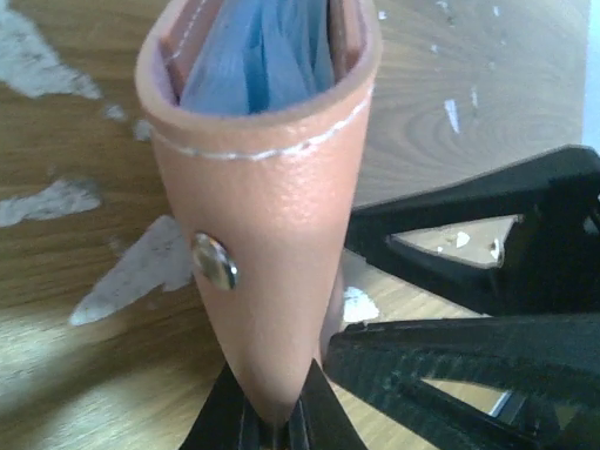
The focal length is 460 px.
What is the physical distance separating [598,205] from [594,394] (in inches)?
2.98

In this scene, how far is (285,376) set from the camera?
0.233ft

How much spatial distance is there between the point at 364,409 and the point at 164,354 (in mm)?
109

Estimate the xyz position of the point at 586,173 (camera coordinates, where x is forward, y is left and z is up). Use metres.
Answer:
(0.138, -0.083, 0.015)

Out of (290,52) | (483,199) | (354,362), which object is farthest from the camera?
(483,199)

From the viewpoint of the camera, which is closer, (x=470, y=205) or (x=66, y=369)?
(x=66, y=369)

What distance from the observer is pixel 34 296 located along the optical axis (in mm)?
83

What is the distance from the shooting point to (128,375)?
101mm

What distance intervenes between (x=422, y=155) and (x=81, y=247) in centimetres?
16.1

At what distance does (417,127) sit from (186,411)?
15.2cm

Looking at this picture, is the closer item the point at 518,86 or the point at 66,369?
the point at 66,369

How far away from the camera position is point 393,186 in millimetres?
193

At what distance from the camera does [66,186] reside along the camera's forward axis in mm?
86

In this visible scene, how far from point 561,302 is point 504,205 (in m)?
0.045

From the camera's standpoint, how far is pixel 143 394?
0.344 ft

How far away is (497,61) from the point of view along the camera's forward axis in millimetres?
286

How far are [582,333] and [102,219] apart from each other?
0.100 metres

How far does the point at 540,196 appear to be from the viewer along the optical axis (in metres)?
0.142

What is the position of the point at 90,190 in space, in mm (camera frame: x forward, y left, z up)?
(90, 42, 7)

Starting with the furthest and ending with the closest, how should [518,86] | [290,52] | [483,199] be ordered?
[518,86]
[483,199]
[290,52]

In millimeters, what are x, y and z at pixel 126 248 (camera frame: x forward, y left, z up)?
(98, 38, -5)

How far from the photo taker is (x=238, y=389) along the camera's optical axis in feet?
0.250

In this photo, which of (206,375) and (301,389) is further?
(206,375)
